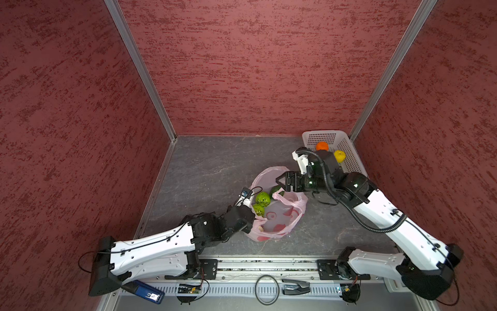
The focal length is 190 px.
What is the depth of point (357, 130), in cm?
121.2
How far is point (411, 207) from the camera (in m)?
0.805
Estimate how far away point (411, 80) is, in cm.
81.4
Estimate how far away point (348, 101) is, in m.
1.080
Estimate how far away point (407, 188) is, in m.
0.829
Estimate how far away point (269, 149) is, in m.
1.177
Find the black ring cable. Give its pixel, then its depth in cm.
(267, 275), 74.7 cm
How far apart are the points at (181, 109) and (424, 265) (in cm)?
118.8
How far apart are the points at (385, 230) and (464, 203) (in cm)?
45.3
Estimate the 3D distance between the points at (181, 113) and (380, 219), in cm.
109.2
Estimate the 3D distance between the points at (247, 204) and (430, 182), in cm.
70.6
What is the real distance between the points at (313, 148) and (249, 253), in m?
0.706
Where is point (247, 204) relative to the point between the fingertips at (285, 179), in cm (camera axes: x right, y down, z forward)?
-13.8, 7.7, -5.5
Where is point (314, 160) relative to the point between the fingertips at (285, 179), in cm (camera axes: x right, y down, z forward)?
4.8, -7.7, -18.9
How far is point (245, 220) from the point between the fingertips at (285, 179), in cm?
24.3
